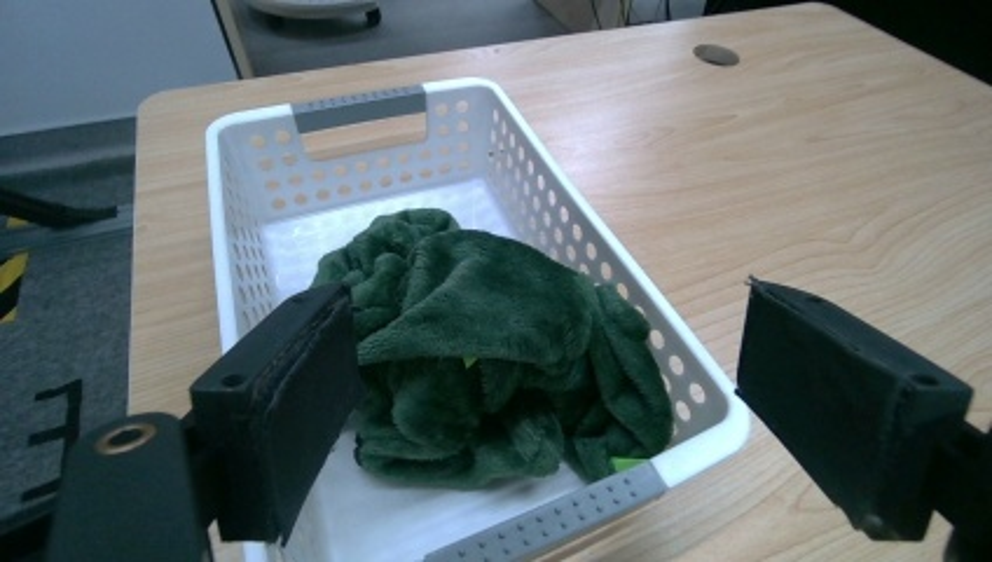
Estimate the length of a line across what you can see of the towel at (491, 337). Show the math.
Actual span: about 10.7 cm
Opposite edges: (465, 229), (524, 475)
Apparent span = sqrt((524 - 465)^2 + (475 - 229)^2) = 253 px
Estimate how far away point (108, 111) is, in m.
1.236
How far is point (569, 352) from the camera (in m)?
0.207
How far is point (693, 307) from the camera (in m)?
0.311
